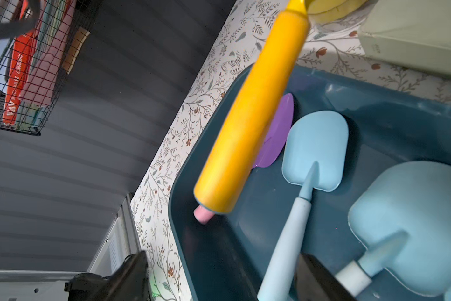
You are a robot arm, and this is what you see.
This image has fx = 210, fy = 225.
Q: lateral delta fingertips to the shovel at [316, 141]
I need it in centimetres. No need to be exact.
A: right by 10 centimetres
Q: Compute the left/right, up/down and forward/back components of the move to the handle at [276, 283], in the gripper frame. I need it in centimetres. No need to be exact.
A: right by 5 centimetres, down by 12 centimetres, forward by 7 centimetres
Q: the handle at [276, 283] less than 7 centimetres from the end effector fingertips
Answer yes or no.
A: no
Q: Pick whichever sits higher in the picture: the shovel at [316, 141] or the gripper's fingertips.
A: the shovel at [316, 141]
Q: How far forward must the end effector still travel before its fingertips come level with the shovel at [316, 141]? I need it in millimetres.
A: around 158 millimetres
